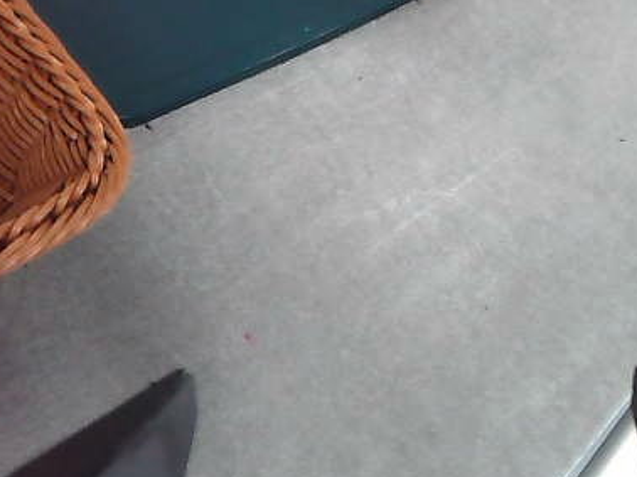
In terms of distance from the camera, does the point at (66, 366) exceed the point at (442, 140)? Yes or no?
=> No
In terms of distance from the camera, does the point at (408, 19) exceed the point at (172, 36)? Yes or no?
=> Yes
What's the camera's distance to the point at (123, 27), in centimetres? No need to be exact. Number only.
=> 38
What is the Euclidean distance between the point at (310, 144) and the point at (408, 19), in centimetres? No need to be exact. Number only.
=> 12
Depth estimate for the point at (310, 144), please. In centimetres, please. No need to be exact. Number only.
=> 40
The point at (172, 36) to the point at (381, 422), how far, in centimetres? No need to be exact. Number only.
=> 21
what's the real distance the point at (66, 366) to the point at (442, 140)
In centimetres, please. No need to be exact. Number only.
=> 22
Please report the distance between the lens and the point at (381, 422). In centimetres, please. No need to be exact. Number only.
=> 35
